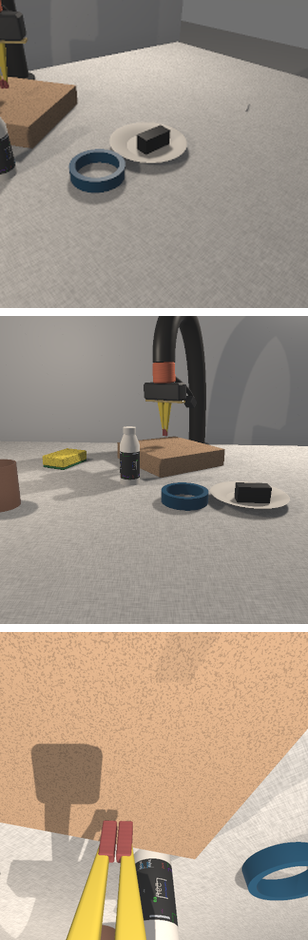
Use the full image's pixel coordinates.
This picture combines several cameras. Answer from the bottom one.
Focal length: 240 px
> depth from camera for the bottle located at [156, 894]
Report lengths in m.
0.242 metres
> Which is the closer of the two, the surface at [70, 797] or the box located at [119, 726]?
the box located at [119, 726]
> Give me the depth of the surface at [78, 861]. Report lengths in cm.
30.0 centimetres
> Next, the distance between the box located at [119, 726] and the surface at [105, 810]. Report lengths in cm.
6.6 centimetres
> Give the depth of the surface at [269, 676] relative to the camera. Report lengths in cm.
11.3 centimetres
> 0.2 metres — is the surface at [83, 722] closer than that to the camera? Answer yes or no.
yes
